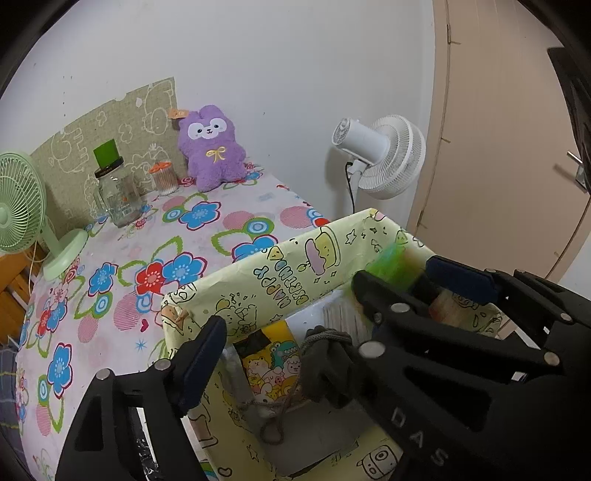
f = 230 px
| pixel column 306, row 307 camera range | 22.2 cm |
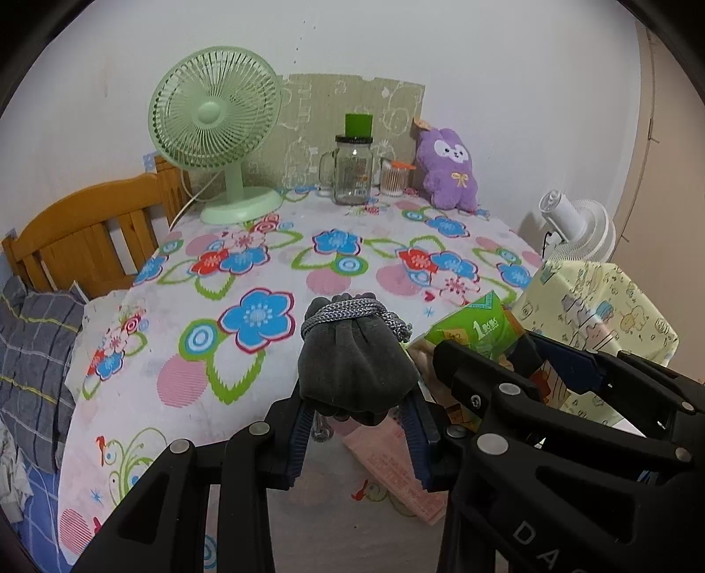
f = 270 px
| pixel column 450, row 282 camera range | 33.9 cm |
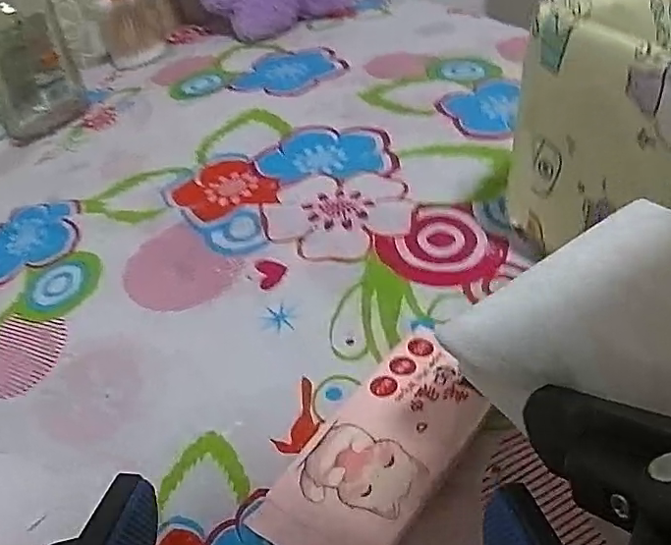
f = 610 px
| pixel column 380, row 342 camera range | 21.6 cm |
